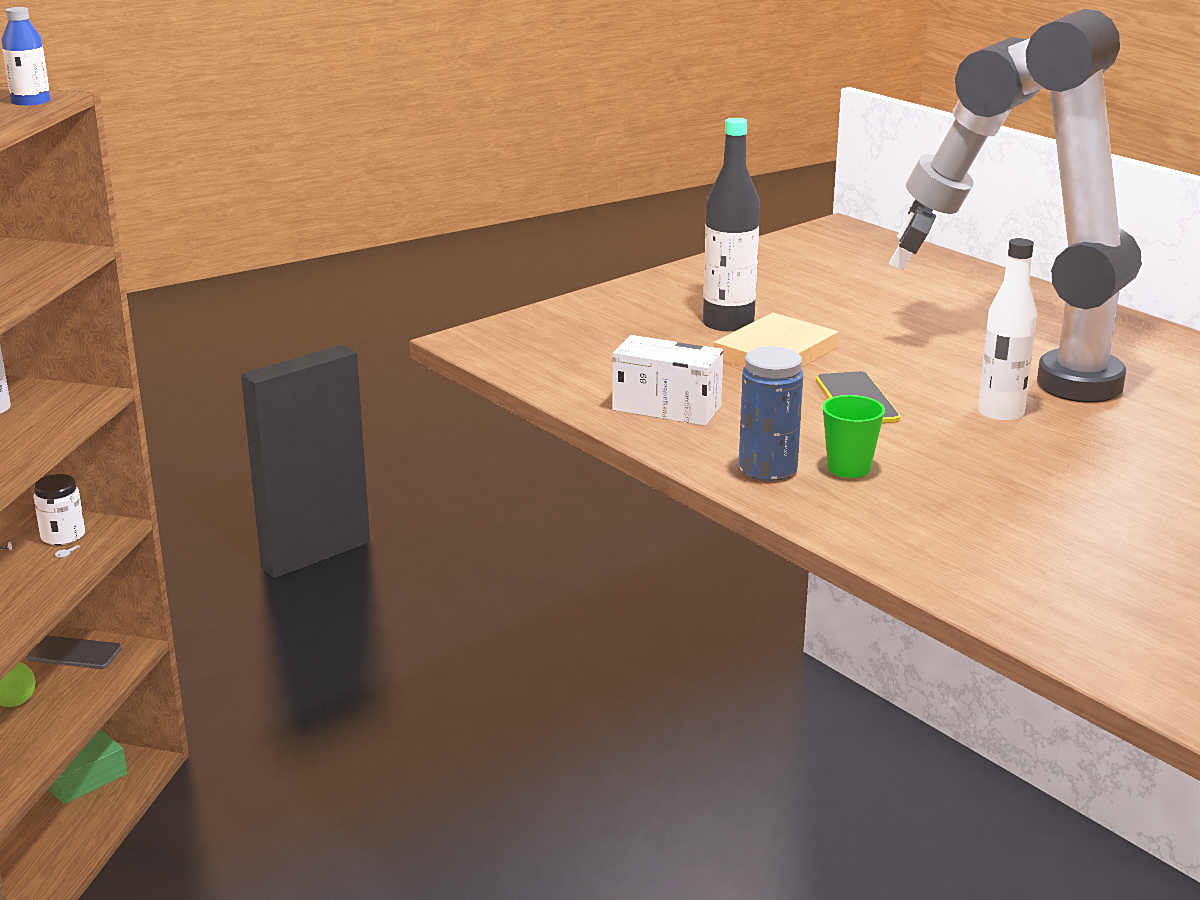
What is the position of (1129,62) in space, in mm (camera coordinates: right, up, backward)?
(1781, 1304, -5539)

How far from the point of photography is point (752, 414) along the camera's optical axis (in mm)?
1935

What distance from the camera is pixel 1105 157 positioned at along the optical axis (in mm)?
2074

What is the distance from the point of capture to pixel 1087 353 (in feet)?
7.100

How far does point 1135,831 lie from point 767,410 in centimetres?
129.5

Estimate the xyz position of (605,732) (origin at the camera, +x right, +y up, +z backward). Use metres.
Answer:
(0.010, -0.524, -3.055)

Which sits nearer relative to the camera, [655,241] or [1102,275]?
[1102,275]

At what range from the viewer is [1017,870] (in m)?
2.717

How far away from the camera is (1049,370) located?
218.6 centimetres

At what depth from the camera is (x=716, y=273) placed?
2358 millimetres

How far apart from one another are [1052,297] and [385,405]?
2.221 meters

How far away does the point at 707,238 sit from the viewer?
7.723 ft

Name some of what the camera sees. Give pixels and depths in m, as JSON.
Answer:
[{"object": "box", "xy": [780, 335], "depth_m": 2.312}, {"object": "cup", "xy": [851, 433], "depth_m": 1.943}]

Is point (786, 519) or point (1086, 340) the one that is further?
point (1086, 340)

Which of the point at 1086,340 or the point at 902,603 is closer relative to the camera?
the point at 902,603

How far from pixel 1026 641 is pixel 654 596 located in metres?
1.858

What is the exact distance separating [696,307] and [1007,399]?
54.6cm

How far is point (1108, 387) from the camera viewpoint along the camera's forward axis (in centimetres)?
216.4
